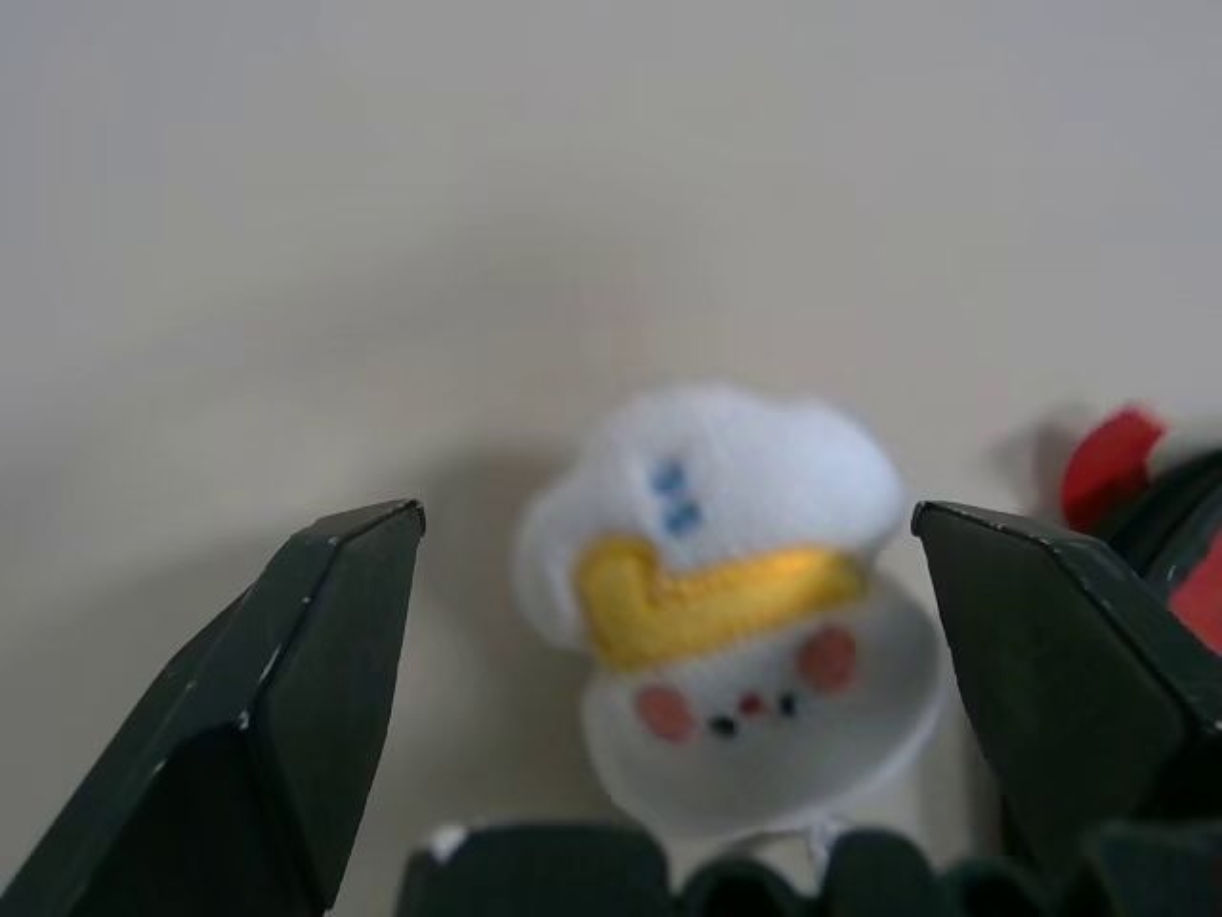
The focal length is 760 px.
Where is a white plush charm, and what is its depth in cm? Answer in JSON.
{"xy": [715, 595], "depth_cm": 10.1}
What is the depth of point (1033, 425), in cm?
16.5
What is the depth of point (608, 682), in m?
0.105
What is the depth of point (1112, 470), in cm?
14.9
